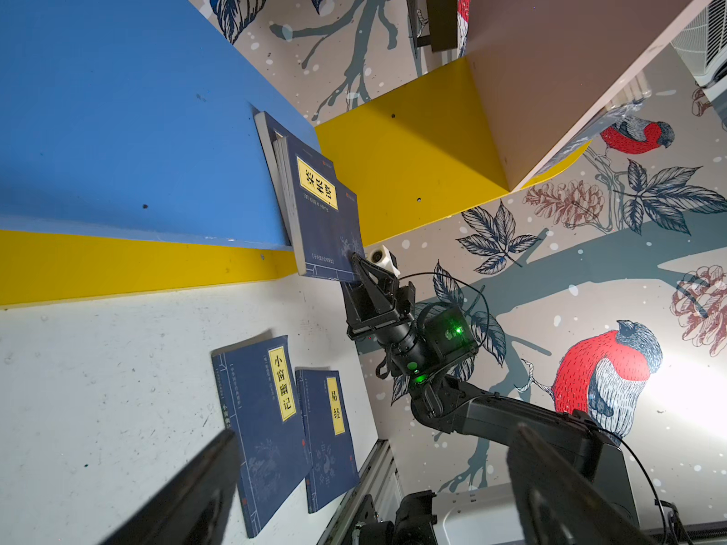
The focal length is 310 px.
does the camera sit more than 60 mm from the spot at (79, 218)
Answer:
Yep.
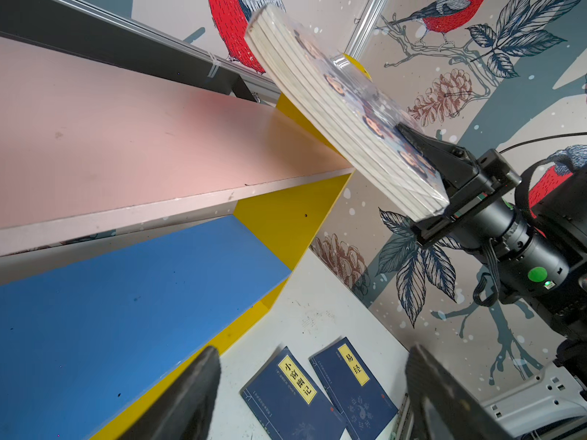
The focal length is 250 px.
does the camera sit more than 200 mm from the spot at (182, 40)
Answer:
Yep.
